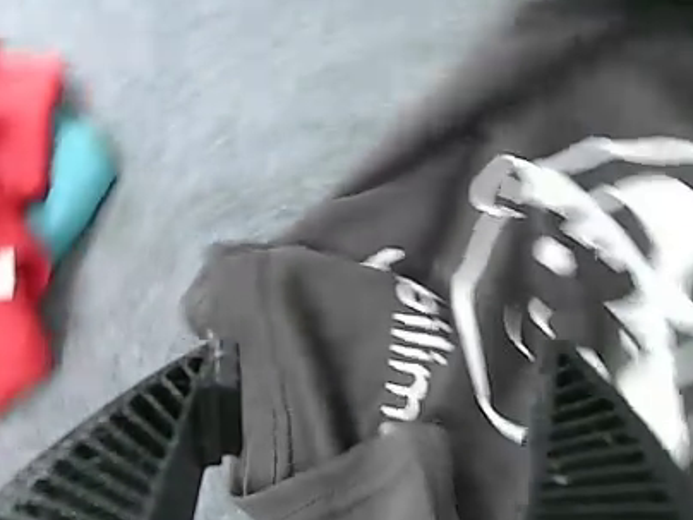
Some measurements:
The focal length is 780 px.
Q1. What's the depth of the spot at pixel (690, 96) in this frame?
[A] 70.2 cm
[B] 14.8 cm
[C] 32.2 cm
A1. C

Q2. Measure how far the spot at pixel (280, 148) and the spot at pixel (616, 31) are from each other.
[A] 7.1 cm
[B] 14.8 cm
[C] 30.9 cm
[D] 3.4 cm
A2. B

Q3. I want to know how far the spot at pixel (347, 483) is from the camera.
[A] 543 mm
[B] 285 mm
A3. B

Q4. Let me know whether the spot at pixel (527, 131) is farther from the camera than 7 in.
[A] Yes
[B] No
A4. A

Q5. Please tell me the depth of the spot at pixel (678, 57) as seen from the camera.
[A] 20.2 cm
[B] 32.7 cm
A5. B

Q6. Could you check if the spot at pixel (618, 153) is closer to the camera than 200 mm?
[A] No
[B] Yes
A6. A

